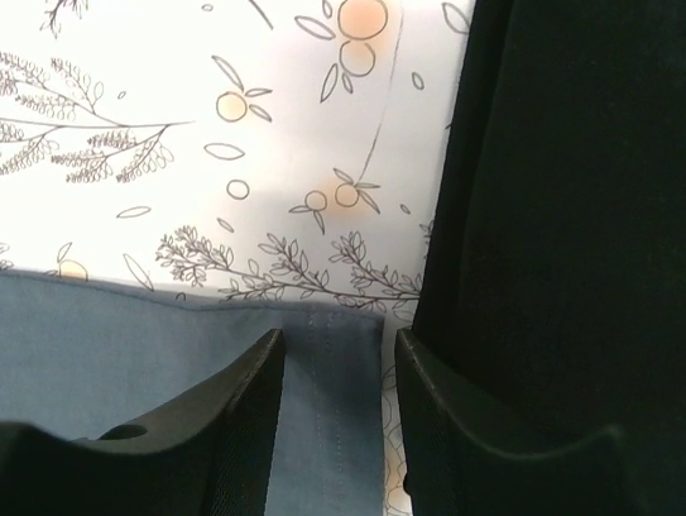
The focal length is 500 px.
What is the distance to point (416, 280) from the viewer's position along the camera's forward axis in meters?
0.15

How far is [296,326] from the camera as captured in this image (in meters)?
0.15

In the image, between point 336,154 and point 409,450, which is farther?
point 336,154

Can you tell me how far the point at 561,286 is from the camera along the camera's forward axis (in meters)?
0.13

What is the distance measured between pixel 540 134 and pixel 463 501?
94mm

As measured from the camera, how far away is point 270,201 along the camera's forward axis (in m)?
0.15

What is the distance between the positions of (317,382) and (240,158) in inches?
2.88

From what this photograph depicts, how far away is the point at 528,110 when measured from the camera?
12.4 cm

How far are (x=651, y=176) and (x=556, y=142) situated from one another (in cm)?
2.6

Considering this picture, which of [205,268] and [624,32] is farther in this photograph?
[205,268]

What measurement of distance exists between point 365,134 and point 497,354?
7.3cm

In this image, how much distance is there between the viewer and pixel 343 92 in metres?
0.14

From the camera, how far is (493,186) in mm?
129

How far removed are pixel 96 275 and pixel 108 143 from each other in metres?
0.04

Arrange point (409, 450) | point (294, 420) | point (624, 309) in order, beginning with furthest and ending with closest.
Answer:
point (294, 420)
point (624, 309)
point (409, 450)

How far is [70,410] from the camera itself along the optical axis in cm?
16.8

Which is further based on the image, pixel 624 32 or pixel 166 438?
pixel 624 32

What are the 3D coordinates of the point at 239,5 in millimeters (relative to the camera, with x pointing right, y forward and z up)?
(-28, 133, 67)

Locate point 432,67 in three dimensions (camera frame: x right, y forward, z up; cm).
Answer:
(2.4, 13.4, 5.1)

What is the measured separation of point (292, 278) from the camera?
0.494ft

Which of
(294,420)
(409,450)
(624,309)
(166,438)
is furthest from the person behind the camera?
(294,420)

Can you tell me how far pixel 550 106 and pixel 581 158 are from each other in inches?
0.61

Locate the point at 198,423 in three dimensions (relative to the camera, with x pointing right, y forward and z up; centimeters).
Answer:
(-2.3, 7.8, -2.6)
